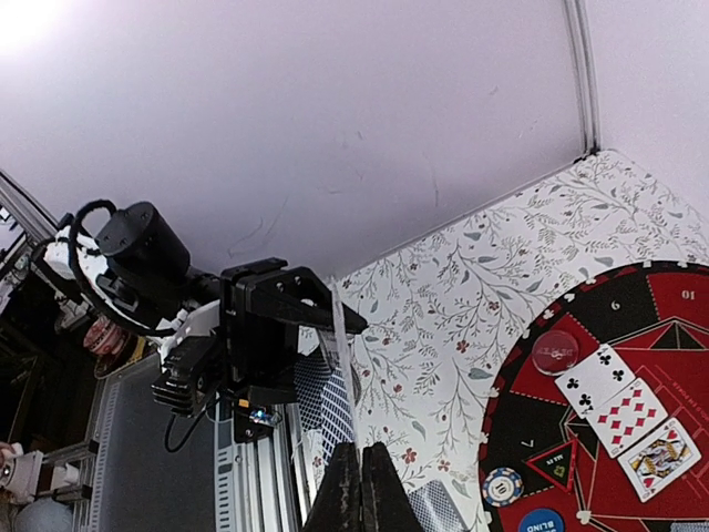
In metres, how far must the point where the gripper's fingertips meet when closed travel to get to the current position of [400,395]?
0.413

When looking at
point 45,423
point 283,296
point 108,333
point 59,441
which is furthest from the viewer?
point 45,423

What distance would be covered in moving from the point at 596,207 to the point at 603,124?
0.208 metres

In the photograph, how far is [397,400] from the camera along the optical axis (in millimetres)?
480

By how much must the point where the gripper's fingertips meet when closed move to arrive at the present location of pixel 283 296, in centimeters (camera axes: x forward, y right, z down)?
(15.2, -4.9, -3.1)

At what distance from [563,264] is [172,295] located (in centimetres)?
50.5

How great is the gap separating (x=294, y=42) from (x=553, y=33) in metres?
0.442

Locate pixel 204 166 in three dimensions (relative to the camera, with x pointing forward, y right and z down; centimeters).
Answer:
(57.3, -24.9, -16.0)

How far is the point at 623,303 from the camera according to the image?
0.414 meters

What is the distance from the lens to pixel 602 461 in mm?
310

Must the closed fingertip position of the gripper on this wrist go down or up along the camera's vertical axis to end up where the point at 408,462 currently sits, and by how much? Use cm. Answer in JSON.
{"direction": "down", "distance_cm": 18.9}

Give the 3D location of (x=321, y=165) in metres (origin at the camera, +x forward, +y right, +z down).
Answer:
(0.615, -0.057, -0.165)

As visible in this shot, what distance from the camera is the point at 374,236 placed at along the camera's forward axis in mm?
722

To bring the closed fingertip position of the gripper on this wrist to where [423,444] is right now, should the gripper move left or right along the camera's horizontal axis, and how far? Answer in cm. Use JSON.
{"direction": "right", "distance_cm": 8.1}

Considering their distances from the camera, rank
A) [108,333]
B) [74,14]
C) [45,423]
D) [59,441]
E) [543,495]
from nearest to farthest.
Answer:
[543,495] < [74,14] < [108,333] < [59,441] < [45,423]

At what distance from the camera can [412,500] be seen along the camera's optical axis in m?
0.377

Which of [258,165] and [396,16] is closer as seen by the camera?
[396,16]

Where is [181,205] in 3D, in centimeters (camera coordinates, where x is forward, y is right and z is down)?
(60.6, -30.5, -10.2)

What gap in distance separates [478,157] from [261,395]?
0.570 metres

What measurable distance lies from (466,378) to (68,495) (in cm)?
87.2

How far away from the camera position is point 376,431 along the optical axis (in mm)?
460

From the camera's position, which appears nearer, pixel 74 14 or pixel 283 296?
pixel 283 296

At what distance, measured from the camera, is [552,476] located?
0.325 m

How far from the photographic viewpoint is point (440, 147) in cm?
63.0

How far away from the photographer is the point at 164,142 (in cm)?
53.1

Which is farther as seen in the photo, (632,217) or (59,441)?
(59,441)

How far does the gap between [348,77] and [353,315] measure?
1.385 ft
